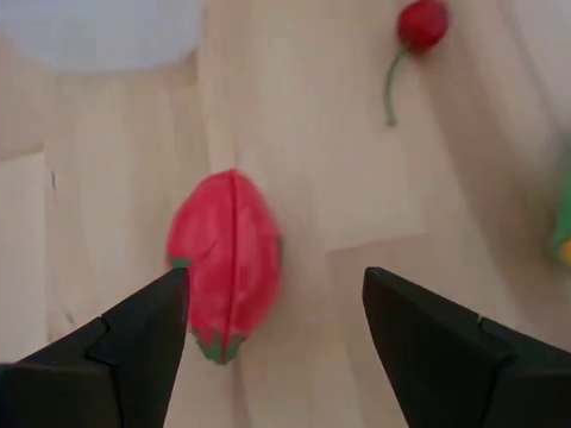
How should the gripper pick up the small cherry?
Close the fingers gently around its round body, rather than pulling on the thin stem.
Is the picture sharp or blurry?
It is rather soft and blurry, with little fine detail.
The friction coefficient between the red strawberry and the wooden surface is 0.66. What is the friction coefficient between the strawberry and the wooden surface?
0.66
whats closer to the camera the point at (434, 334) or the red oval produce at (226, 264)
Reply in plain English.
Looks like the point at (434, 334).
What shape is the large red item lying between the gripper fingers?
Oval, tapering toward the ends
Using depth, how far is the red oval produce at (226, 264) from the point at (29, 43)? A rough figure will do. Reply in plain English.
Straight line: 20 centimetres.
